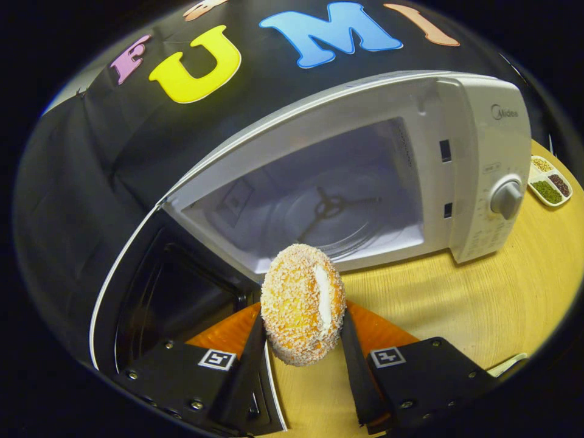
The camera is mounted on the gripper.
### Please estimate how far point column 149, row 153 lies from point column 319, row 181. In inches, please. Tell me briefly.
The straight-line distance between point column 149, row 153 and point column 319, row 181 is 25.3in.

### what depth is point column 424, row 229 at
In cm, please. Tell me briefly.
Point column 424, row 229 is at a depth of 18.9cm.

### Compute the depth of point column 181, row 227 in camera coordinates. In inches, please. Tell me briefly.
The estimated depth of point column 181, row 227 from the camera is 8.9in.

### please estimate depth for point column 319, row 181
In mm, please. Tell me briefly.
Point column 319, row 181 is at a depth of 372mm.

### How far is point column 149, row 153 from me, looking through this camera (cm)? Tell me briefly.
Point column 149, row 153 lies at roughly 54.3cm from the camera.

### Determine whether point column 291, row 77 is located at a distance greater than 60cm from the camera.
no

